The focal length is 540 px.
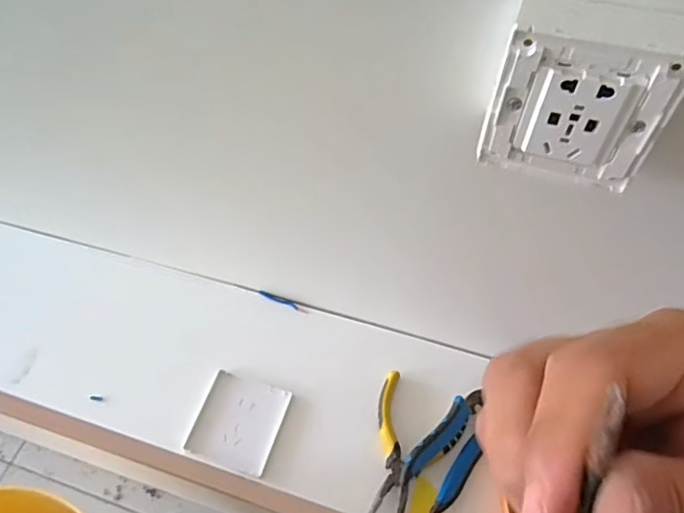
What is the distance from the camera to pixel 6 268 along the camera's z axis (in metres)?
0.666

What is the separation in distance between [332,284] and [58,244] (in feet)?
1.178

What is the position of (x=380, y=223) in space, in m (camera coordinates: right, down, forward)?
(0.051, -0.043, 0.715)

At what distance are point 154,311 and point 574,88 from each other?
51.8 centimetres

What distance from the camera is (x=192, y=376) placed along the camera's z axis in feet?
1.913

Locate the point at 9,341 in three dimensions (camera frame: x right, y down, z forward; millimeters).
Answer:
(-382, 98, 609)

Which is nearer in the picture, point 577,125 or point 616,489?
point 616,489

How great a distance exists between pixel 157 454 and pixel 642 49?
0.523 meters

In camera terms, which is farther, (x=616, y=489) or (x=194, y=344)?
(x=194, y=344)

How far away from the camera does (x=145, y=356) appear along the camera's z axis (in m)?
0.602

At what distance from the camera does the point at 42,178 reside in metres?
0.821

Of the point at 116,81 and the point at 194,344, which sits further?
the point at 116,81

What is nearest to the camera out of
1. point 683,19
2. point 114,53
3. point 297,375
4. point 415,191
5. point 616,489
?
point 616,489

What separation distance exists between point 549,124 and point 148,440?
1.560 feet

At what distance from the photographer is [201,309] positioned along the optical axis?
2.064ft

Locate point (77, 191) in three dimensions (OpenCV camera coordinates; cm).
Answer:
(-42.5, -10.3, 85.3)

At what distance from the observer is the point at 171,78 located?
86.5cm

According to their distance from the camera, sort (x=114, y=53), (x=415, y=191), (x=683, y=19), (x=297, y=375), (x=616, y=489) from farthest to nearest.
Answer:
(x=114, y=53) → (x=415, y=191) → (x=297, y=375) → (x=683, y=19) → (x=616, y=489)

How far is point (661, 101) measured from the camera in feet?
0.850

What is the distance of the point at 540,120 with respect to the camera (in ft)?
0.935

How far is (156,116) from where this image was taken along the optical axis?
873mm

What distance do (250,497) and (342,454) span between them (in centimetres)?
9.8

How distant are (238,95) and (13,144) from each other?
0.352 meters
